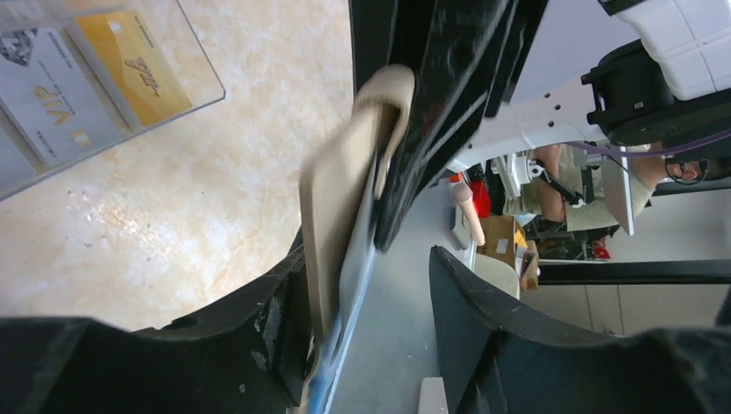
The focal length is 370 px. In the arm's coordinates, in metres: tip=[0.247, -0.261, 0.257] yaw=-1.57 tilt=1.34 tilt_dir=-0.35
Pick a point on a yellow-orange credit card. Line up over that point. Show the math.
Yellow-orange credit card: at (113, 36)
Going straight down, the gripper lands at: (103, 282)
Offset right in the picture ≈ -0.039 m (measured in the arm's xy plane; from this camera angle, the point appears right of the landing spot)
Offset up in the picture ≈ 0.185 m
Picture right, in the arm's axes = (cos(yaw), sin(yaw)) = (cos(-1.57), sin(-1.57)) = (0.001, -1.000)
Picture up, in the arm's axes = (-sin(yaw), cos(yaw)) = (1.000, 0.001)
Move = offset right × picture right + offset up × picture up = -0.039 × (0.001, -1.000) + 0.185 × (1.000, 0.001) = (0.185, 0.039) m
Goal = tip + move = (0.247, -0.261) + (0.185, 0.039) = (0.432, -0.222) m
Length of the move = √(0.185² + 0.039²) = 0.189 m
Lined up before the move (within 0.02 m)? 0.189 ≥ 0.02, so no
